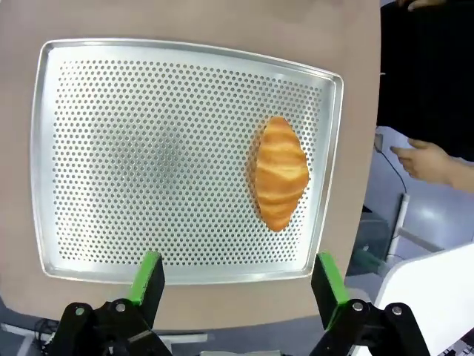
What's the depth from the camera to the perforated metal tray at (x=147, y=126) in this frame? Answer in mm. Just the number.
303

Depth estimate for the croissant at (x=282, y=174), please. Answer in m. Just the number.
0.307

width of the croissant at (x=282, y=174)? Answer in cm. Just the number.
6.5

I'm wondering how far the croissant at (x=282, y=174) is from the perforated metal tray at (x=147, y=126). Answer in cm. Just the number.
17.0

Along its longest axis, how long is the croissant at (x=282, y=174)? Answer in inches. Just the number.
5.6

